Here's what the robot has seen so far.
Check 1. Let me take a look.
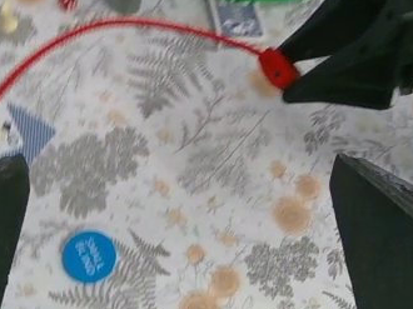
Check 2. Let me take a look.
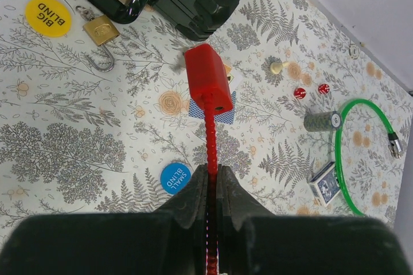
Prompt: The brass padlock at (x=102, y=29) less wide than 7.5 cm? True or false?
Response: true

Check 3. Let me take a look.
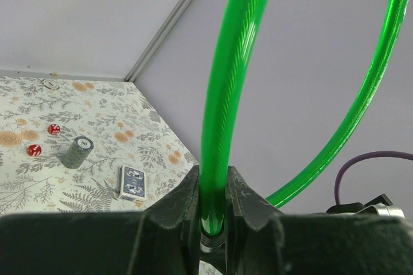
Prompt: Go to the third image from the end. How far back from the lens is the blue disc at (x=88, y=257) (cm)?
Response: 51.0

